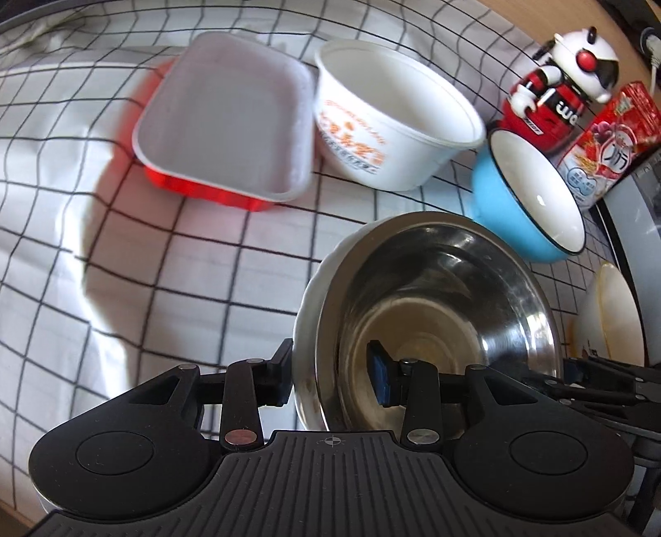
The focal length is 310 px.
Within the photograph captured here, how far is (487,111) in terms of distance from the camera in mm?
364

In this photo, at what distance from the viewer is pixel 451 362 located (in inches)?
7.23

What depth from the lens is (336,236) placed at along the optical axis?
0.223 metres

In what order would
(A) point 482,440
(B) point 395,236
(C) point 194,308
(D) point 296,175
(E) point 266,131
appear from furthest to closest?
(E) point 266,131
(D) point 296,175
(C) point 194,308
(B) point 395,236
(A) point 482,440

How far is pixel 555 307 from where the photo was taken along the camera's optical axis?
0.280m

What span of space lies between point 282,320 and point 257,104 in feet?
0.658

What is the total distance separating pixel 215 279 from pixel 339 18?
316mm

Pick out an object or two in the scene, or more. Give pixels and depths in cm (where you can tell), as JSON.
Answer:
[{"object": "blue bowl", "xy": [533, 194], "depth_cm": 27.6}, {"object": "snack box", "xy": [607, 141]}, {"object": "checked cloth", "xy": [103, 248], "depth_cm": 15.1}, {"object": "steel bowl", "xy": [446, 306], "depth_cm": 19.1}, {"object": "white paper bowl", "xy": [393, 124], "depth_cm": 17.1}]

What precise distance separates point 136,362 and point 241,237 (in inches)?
4.13

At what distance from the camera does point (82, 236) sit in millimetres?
141

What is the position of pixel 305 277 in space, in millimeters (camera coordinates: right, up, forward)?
(-17, -3, 203)

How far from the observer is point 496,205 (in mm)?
221

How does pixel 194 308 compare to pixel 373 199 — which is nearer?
pixel 194 308

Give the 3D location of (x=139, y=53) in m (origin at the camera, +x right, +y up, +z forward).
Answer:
(-0.172, 0.197, 0.185)

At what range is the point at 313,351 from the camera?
11.4 centimetres

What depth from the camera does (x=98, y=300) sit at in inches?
5.54

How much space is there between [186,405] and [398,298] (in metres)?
0.135

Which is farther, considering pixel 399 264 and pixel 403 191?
pixel 403 191
